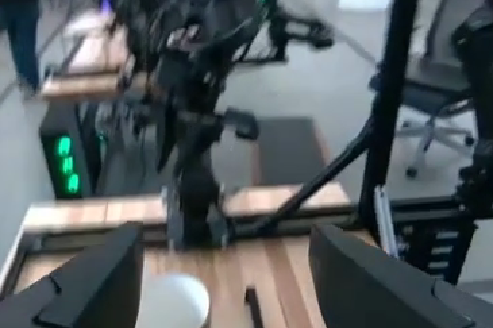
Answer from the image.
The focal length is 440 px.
> how far in front of the tool tip is the teal mug, along the approach
257 millimeters
> In the gripper's own frame, what is the left/right and up/down move toward the teal mug?
34 millimeters to the left / 241 millimeters down
